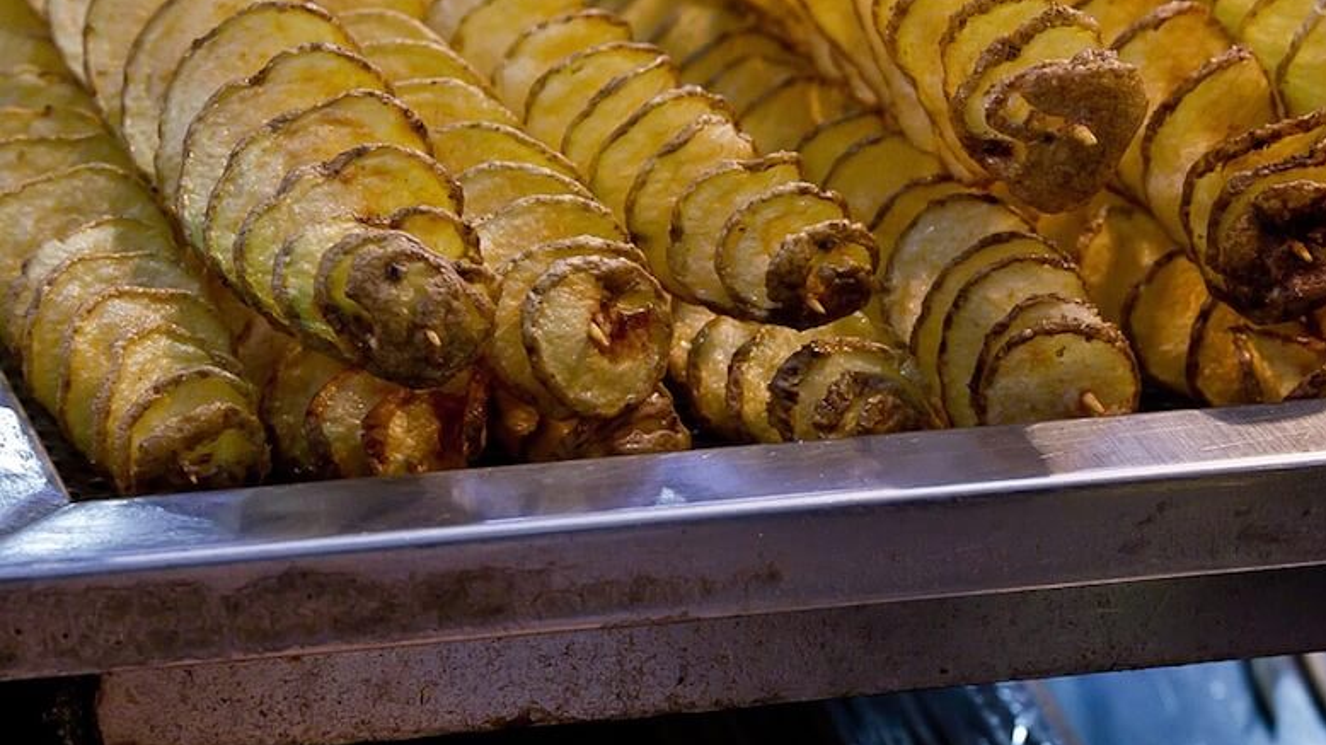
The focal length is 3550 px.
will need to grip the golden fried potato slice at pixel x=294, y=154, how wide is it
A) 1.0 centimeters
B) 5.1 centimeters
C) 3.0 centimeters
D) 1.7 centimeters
B
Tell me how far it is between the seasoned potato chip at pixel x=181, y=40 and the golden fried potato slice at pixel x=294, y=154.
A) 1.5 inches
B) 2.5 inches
B
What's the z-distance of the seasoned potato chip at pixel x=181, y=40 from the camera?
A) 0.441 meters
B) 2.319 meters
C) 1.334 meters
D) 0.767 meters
D
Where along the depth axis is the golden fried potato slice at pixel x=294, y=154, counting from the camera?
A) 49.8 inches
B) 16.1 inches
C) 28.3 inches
C
